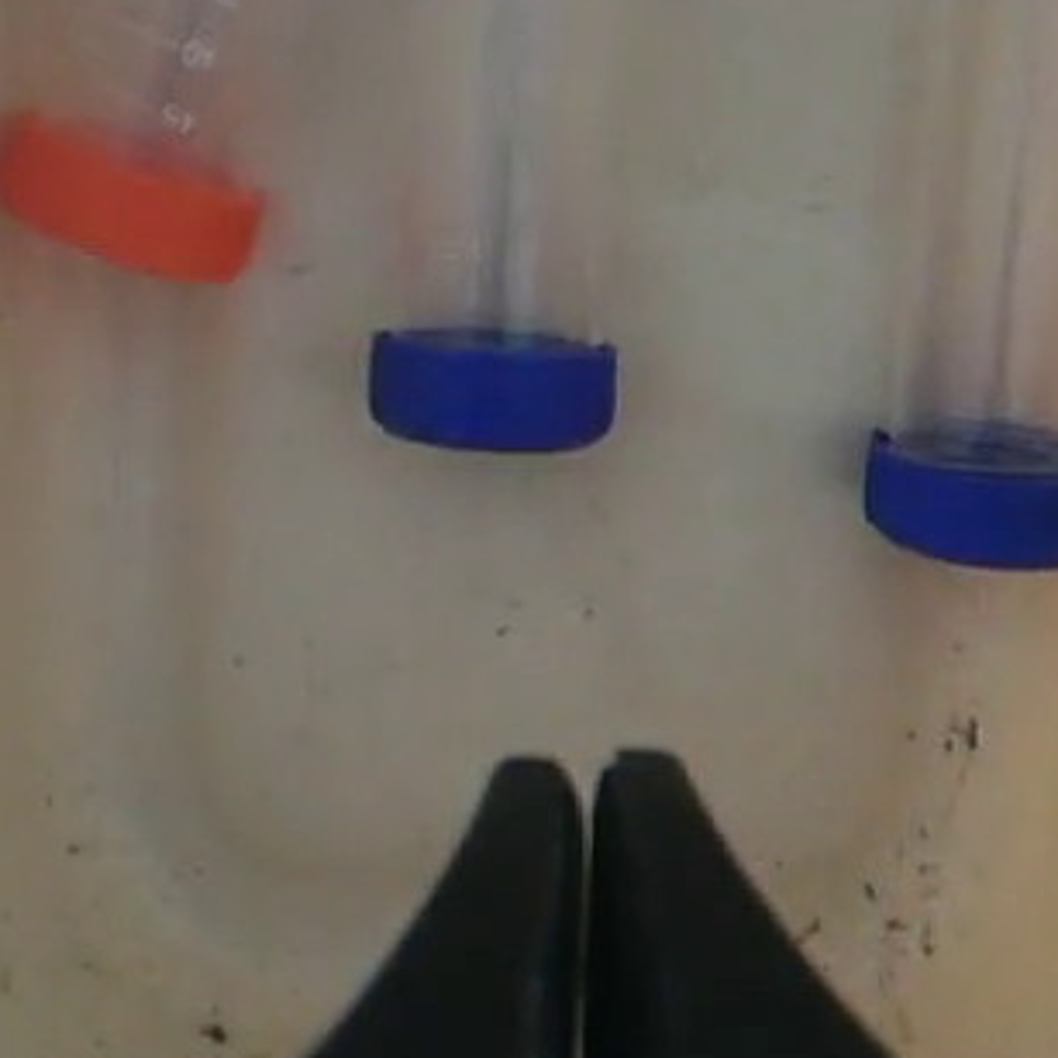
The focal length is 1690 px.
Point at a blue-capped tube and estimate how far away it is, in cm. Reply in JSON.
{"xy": [491, 384], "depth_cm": 22.1}
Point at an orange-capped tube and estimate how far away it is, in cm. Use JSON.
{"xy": [125, 194], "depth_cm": 21.9}
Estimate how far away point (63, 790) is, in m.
0.262
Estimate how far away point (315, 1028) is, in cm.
26.8
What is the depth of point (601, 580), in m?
0.260
